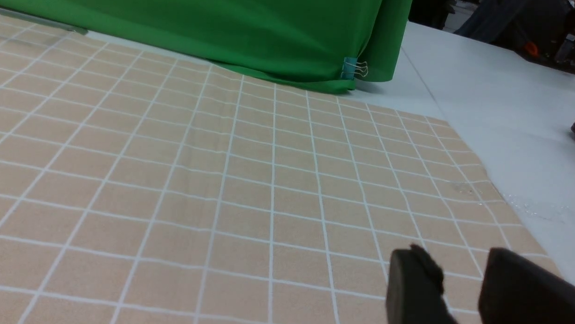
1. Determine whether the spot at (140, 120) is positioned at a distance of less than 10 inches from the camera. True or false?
false
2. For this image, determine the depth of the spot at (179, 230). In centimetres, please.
33.2 centimetres
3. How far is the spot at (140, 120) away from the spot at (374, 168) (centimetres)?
26.0 centimetres
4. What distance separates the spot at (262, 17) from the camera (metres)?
0.610 metres
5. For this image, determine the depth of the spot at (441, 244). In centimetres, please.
39.3 centimetres
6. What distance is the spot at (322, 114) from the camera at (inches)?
22.3 inches
